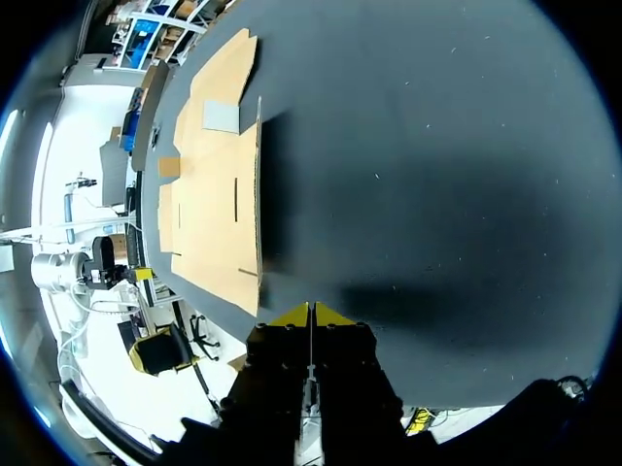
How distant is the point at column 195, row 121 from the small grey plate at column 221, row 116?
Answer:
about 150mm
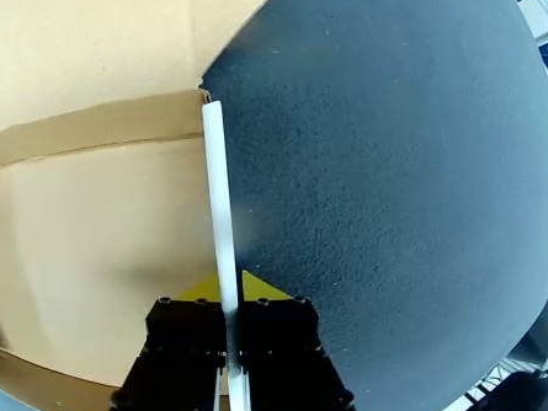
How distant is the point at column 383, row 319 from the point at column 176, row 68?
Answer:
about 165mm
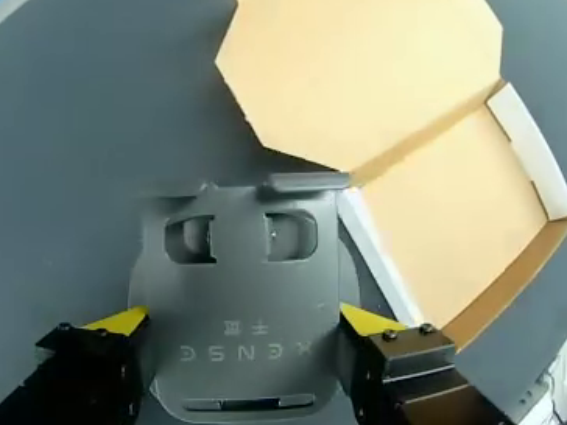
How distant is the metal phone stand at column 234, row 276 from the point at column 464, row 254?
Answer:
about 225mm
